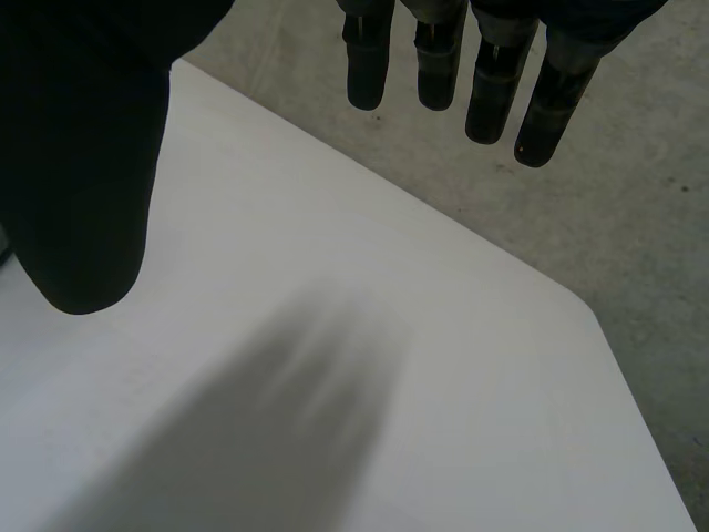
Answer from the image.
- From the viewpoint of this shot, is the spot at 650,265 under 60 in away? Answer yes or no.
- Yes
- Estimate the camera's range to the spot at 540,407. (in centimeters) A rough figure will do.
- 37 cm
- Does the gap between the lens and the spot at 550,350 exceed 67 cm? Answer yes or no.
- No
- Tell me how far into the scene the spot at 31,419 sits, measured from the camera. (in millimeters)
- 178 mm
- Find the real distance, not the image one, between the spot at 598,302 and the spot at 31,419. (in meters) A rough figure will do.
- 0.74 m
